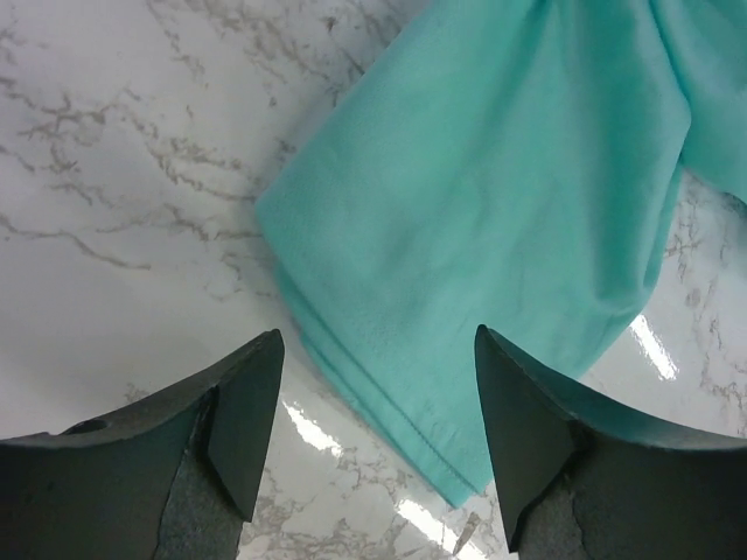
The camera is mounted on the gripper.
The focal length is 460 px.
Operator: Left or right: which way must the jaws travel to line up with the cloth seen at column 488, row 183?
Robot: right
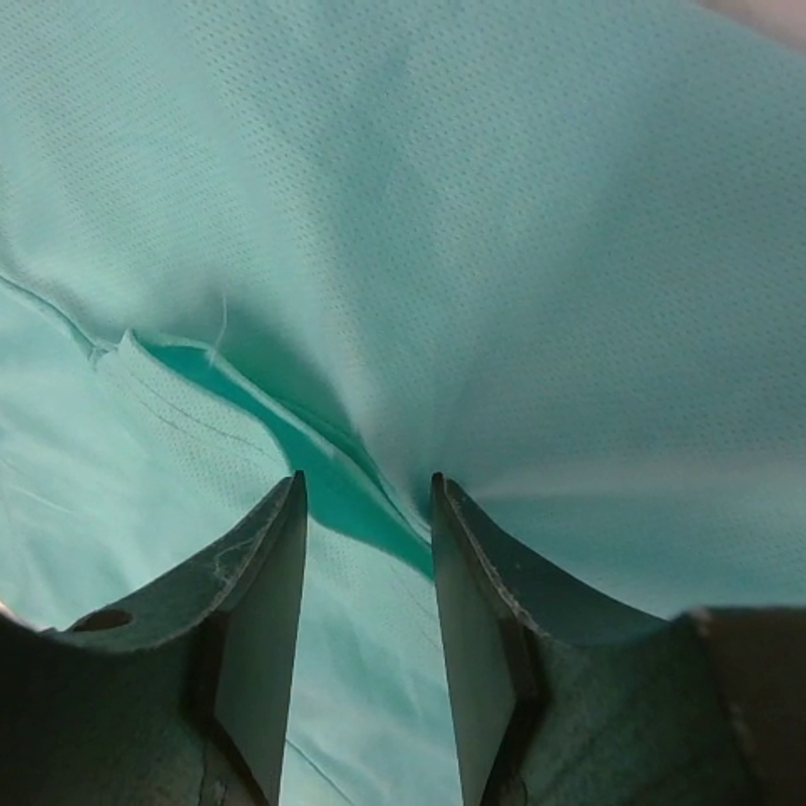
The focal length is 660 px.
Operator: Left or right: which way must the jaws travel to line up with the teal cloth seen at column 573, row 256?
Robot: right
